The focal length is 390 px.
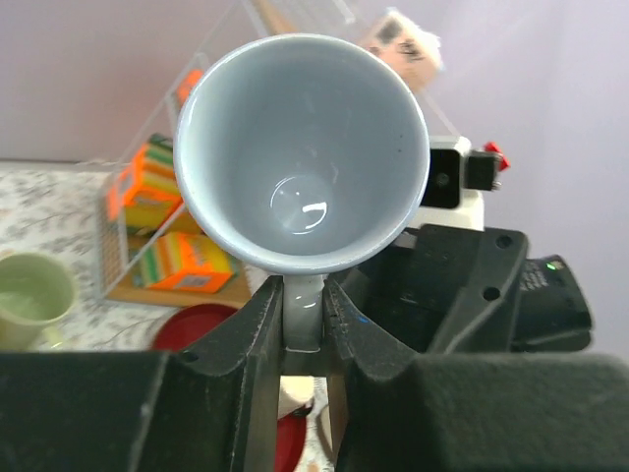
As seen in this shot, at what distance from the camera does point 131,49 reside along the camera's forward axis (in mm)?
543

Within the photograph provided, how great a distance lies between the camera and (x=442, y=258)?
22.4 cm

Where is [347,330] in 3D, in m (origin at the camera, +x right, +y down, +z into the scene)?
(0.010, 0.022, 0.091)

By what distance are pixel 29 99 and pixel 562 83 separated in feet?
2.572

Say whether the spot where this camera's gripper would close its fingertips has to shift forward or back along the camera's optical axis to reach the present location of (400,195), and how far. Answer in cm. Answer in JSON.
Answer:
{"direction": "back", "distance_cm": 1.8}

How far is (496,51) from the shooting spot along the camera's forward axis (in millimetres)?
634

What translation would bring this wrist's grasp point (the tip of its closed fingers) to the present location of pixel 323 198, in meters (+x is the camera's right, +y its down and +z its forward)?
(0.008, -0.035, 0.010)

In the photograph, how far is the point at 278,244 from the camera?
146 mm

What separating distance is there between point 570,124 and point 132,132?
731mm

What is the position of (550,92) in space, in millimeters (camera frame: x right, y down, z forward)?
(390, -234, 608)

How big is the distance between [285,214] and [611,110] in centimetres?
64.9

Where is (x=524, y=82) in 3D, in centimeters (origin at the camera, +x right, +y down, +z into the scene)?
(35.6, -25.7, 62.3)

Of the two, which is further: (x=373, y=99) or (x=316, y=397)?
(x=316, y=397)

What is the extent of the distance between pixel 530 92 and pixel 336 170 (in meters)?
0.620

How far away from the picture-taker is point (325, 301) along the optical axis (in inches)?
4.62

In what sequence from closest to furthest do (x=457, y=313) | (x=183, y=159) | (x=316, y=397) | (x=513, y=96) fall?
(x=183, y=159)
(x=457, y=313)
(x=513, y=96)
(x=316, y=397)

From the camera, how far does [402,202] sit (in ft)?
0.424

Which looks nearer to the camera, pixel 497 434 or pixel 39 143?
pixel 497 434

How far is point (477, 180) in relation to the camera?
235mm

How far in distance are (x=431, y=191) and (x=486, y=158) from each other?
0.121ft

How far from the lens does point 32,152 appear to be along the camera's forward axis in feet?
1.938

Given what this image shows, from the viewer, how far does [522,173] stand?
25.43 inches

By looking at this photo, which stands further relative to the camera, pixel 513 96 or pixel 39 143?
pixel 513 96

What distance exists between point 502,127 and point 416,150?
0.621m

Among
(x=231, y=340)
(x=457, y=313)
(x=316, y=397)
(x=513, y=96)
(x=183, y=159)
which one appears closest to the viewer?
(x=231, y=340)

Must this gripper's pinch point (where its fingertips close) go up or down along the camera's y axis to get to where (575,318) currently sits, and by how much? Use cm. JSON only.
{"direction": "down", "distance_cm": 3.4}

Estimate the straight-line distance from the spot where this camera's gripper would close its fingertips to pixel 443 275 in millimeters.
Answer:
107
